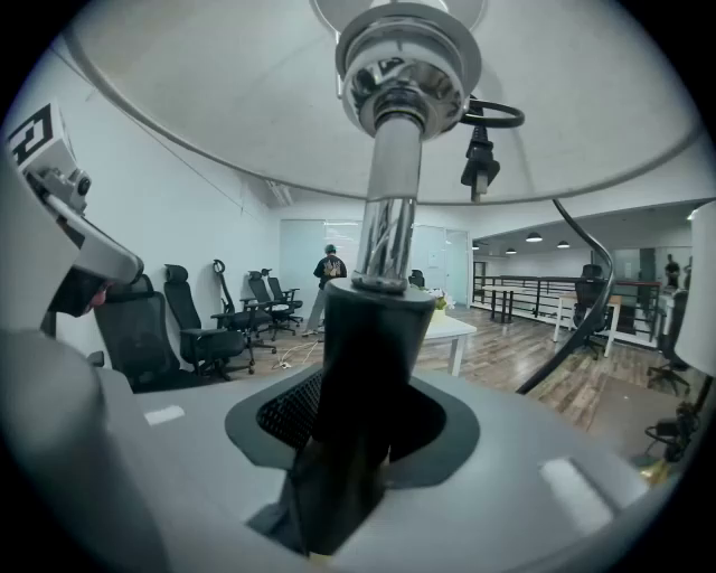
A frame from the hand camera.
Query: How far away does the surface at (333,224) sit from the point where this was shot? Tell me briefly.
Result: I'd estimate 12.7 feet.
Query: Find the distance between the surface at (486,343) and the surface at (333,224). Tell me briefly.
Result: Approximately 12.6 feet.
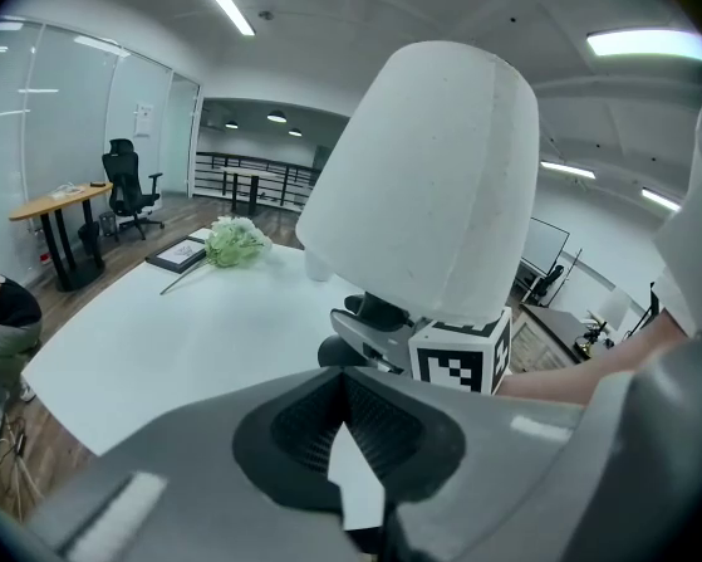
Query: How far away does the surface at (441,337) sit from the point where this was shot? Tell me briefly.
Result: I'd estimate 0.5 feet.
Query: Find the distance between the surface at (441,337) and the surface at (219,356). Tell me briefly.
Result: Approximately 0.9 feet.
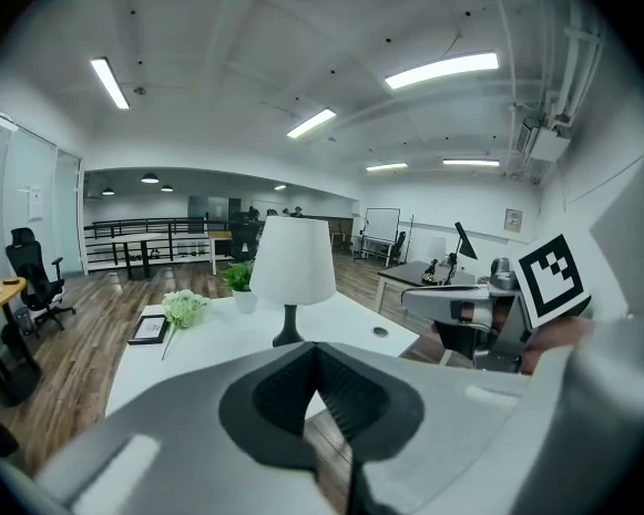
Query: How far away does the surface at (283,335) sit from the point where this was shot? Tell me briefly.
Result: I'd estimate 1.4 feet.
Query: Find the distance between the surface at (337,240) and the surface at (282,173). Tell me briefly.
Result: Approximately 9.3 feet.
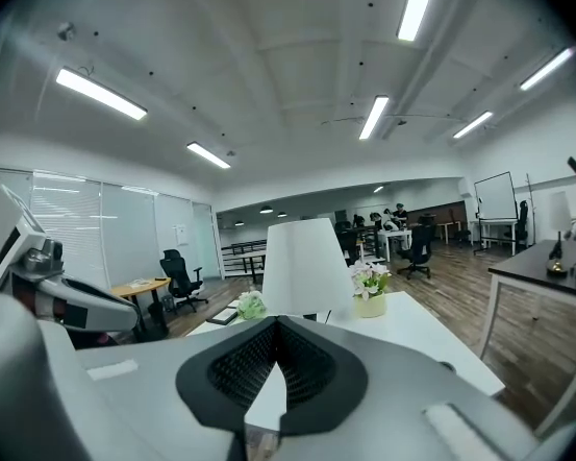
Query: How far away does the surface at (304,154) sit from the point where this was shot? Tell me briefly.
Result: I'd estimate 13.0 feet.
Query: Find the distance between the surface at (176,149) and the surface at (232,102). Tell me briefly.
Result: Approximately 5.8 feet.
